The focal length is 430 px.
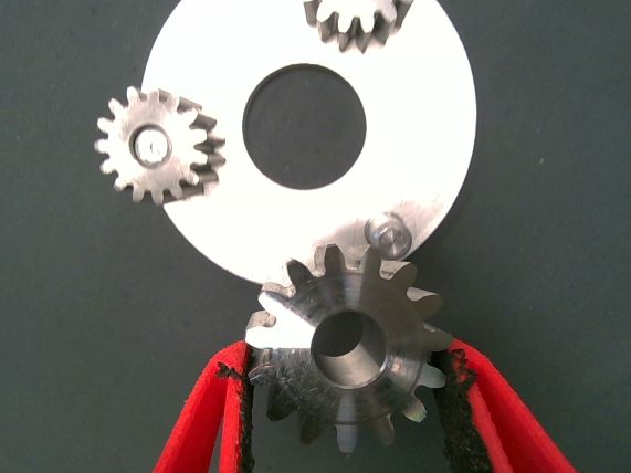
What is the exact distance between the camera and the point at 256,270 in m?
0.189

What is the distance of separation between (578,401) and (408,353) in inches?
6.65

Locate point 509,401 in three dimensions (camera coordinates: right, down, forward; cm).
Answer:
(3.3, 2.8, 7.3)

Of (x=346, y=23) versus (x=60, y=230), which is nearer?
(x=346, y=23)

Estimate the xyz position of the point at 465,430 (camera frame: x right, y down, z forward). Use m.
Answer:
(0.026, 0.034, 0.074)

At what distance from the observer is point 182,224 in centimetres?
18.6

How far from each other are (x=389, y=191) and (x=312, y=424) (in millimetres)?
117

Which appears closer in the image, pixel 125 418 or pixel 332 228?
pixel 332 228

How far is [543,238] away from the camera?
190mm

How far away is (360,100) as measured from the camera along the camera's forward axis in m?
0.174

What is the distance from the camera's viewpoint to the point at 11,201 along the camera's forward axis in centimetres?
19.5

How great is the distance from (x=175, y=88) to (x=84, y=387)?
15.3 centimetres

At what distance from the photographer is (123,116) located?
0.152 meters

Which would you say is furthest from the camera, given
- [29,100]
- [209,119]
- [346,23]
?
[29,100]

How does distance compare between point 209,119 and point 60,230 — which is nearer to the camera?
point 209,119

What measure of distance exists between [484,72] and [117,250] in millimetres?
181

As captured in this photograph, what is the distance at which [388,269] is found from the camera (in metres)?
0.090

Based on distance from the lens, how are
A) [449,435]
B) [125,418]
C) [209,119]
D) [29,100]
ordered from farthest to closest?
[125,418]
[29,100]
[209,119]
[449,435]

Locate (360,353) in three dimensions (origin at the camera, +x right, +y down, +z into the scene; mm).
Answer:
(9, 24, 89)

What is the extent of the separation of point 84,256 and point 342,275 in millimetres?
162

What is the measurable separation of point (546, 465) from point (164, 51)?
0.183m

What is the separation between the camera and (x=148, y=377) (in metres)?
0.207

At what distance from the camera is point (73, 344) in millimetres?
206
